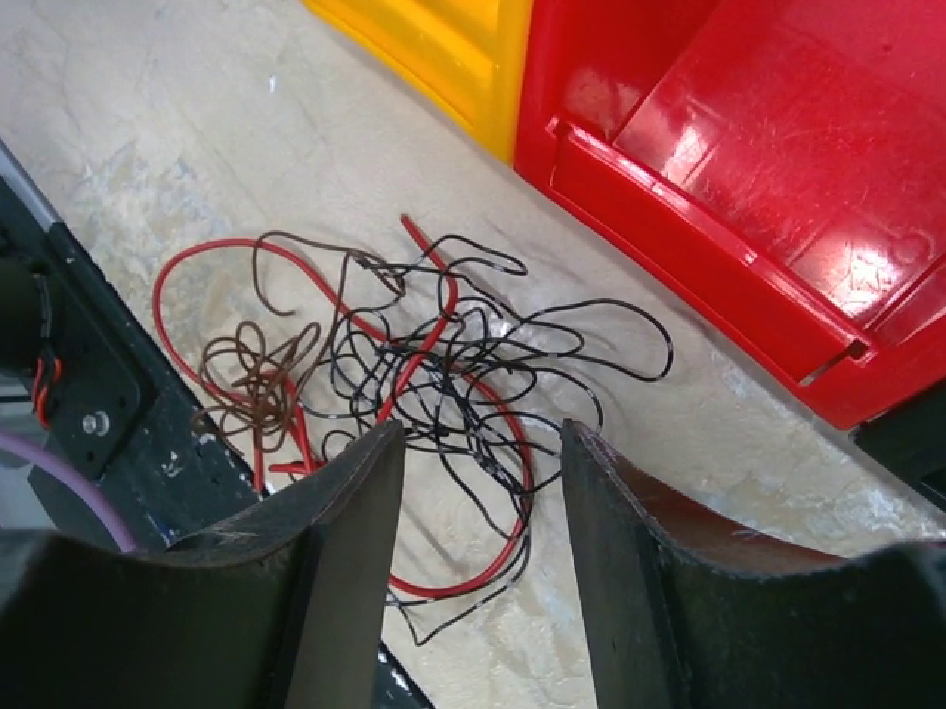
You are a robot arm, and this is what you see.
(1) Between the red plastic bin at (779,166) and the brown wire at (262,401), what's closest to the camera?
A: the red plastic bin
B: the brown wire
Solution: A
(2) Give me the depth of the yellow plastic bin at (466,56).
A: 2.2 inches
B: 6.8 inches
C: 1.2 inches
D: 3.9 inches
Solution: B
